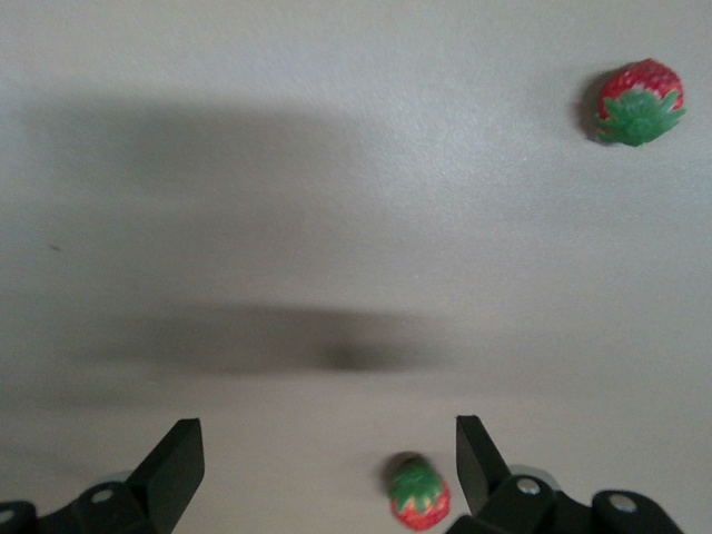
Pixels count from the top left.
(1) is the spot at column 648, row 298 more distant from the lens than the spot at column 155, row 53
(Y/N)
Solution: Y
(2) Estimate the camera's range to the spot at column 276, row 157.
Solution: 18.8 cm
(3) What's the depth to the spot at column 132, row 273?
Solution: 19.6 cm
(4) How far does the camera sit from the spot at column 237, row 355?
Solution: 21.2 cm
(5) Quick one: depth of the spot at column 421, row 151?
Solution: 19.4 cm
(6) From where this photo was taken, how far away is the spot at column 414, row 359?
Solution: 22.2 cm
(7) Please compute the straight-line distance between the spot at column 421, row 151 and the spot at column 155, row 53.
Solution: 11.7 cm
